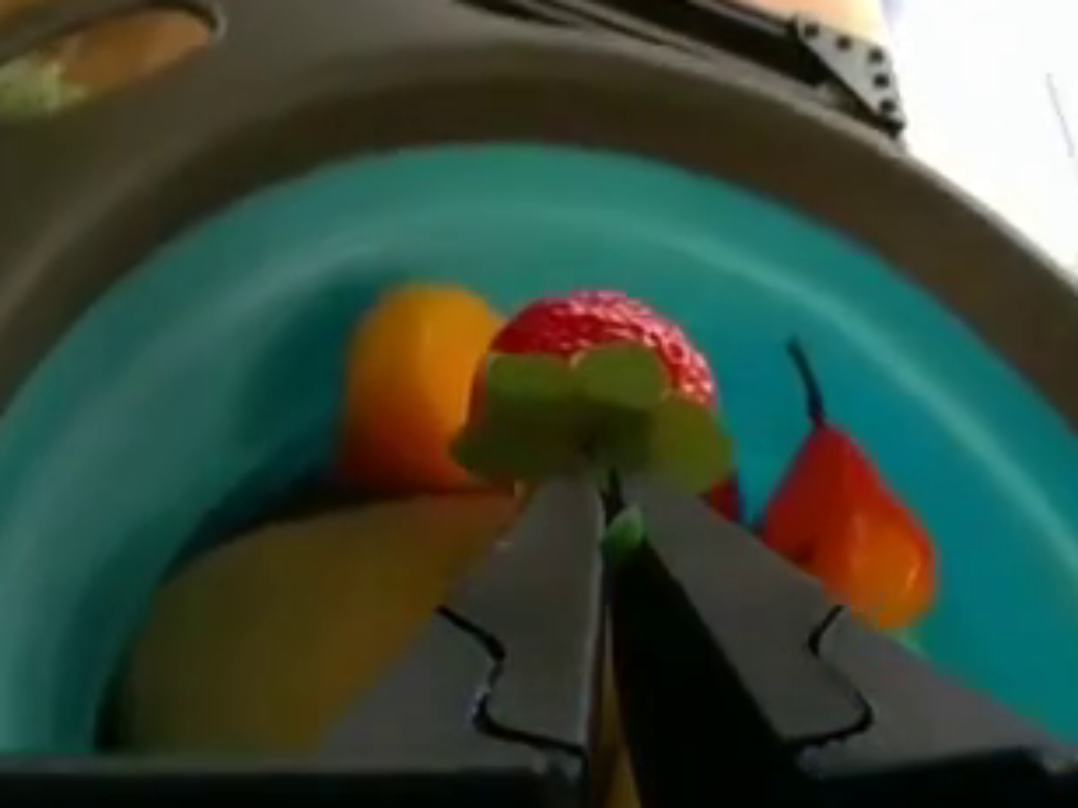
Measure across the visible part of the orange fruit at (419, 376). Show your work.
True size ≈ 3.0 cm
Edge pixels: (402, 490), (433, 286)
Size in pixels = √((433 - 402)² + (490 - 286)²) = 206 px
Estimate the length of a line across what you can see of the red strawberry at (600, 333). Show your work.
True size ≈ 2.0 cm
Edge pixels: (520, 313), (700, 358)
Size in pixels = √((700 - 520)² + (358 - 313)²) = 186 px
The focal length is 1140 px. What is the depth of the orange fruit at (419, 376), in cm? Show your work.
Depth = focal length × true size / size in pixels = 1140 × 3.0 / 206 = 16.6 cm
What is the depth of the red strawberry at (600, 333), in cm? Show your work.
Depth = focal length × true size / size in pixels = 1140 × 2.0 / 186 = 12.3 cm
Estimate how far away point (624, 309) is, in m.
0.125
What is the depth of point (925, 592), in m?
0.180
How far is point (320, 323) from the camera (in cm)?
16.5
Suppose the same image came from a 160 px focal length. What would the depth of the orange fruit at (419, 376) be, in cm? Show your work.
Depth = focal length × true size / size in pixels = 160 × 3.0 / 206 = 2.3 cm
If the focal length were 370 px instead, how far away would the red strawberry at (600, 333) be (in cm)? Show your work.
Depth = focal length × true size / size in pixels = 370 × 2.0 / 186 = 4.0 cm
